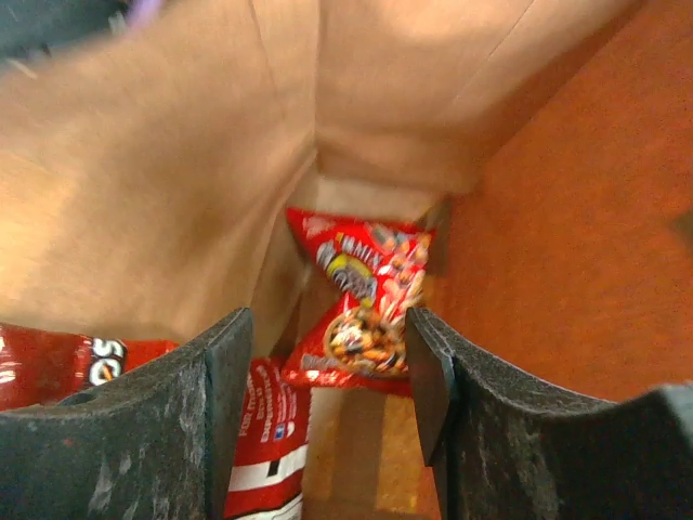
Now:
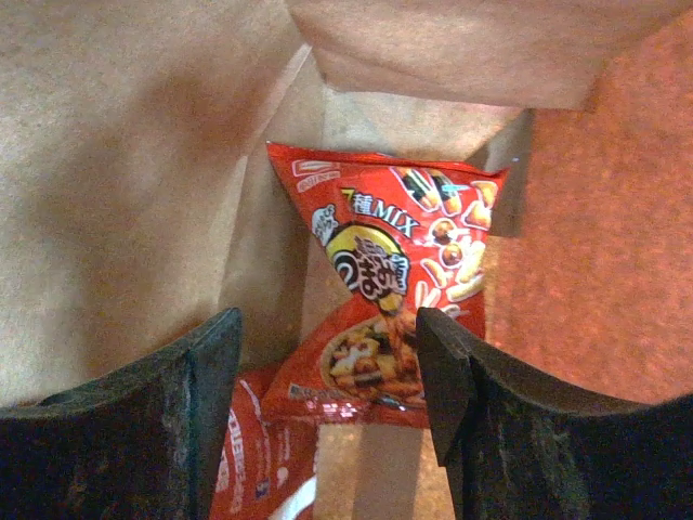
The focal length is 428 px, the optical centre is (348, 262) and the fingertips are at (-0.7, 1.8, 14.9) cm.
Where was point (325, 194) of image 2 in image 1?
[326, 235]
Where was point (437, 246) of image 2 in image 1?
[395, 272]
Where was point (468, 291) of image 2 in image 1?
[415, 304]
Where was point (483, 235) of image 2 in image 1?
[423, 267]
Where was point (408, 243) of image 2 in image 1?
[376, 269]
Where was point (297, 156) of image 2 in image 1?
[306, 215]
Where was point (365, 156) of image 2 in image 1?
[349, 216]
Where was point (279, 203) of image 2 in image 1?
[293, 243]
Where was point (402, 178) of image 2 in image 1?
[373, 229]
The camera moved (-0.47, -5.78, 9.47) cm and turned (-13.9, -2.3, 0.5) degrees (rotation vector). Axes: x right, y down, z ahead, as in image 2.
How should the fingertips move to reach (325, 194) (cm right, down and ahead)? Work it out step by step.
Match in image 1: (326, 235)
Lens distortion: small
Corrected for the turn = (326, 235) rotated by (13.9, 2.3, -0.5) degrees = (342, 127)
Shift in y = 127 - 194 = -67 px
Pixels from centre = 127 - 262 = -135 px
Depth = (focal length * move down - pixels from centre * move ahead) / shift = (428 * (-5.78) - (-135) * 9.47) / (-67) = (-2473.84 - (-1278.45)) / (-67) = -1195.39 / (-67) = 17.8 cm
Right of the camera = (x - centre x) * depth / focal length = (325 - 348) * 17.8 / 428 = -1.0 cm
Down from the camera = (y - centre y) * depth / focal length = (194 - 262) * 17.8 / 428 = -2.8 cm
From the fingertips = (right, down, depth) - fingertips = (-1.0, -2.8, 17.8) - (-0.7, 1.8, 14.9) = (-0.3, -4.6, 2.9) cm
Would the fingertips close on that exact spot? no
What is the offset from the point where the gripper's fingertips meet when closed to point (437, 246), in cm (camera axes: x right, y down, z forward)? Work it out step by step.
Match in image 1: (395, 272)
Lens distortion: small
Corrected for the turn = (395, 272) rotated by (13.9, 2.3, -0.5) degrees = (414, 166)
Shift in y = 166 - 246 = -80 px
Pixels from centre = 166 - 262 = -96 px
Depth = (focal length * move down - pixels from centre * move ahead) / shift = (428 * (-5.78) - (-96) * 9.47) / (-80) = (-2473.84 - (-909.12)) / (-80) = -1564.72 / (-80) = 19.6 cm
Right of the camera = (x - centre x) * depth / focal length = (437 - 348) * 19.6 / 428 = 4.1 cm
Down from the camera = (y - centre y) * depth / focal length = (246 - 262) * 19.6 / 428 = -0.7 cm
From the fingertips = (right, down, depth) - fingertips = (4.1, -0.7, 19.6) - (-0.7, 1.8, 14.9) = (4.8, -2.5, 4.7) cm
Would the fingertips close on that exact spot? no
